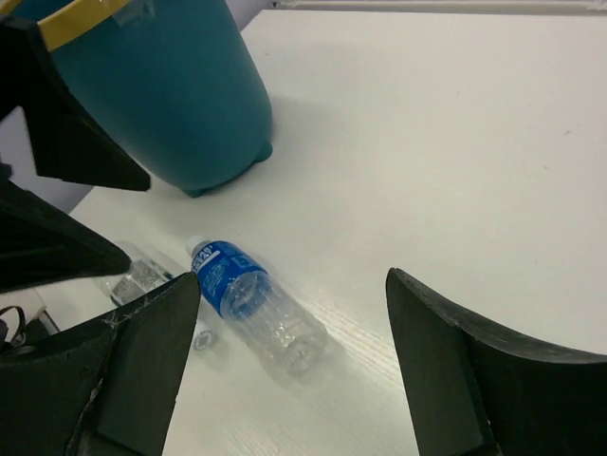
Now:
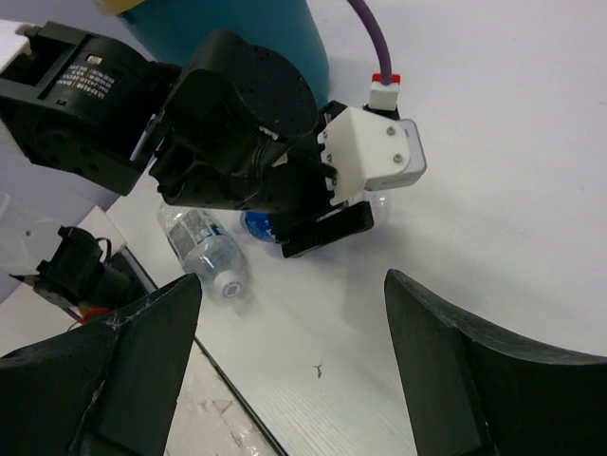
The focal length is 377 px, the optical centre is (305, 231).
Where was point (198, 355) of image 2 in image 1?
hidden
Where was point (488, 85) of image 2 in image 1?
[436, 135]
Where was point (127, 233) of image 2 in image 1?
[50, 294]
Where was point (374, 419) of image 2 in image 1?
out of view
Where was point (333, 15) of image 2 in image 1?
[273, 49]
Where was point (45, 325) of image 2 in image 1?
out of view
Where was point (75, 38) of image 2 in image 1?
moved
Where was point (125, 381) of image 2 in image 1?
on the gripper
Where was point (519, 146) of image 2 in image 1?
[471, 205]
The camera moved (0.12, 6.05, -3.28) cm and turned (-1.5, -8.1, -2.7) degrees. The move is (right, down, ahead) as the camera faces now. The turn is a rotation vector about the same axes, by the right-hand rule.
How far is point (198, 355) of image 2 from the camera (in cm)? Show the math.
Same point in image 1: hidden, so can't triangulate
Estimated depth ≈ 43.2 cm
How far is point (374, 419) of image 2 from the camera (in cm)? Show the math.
Same point in image 1: out of view, so can't triangulate
Estimated depth ≈ 31.2 cm
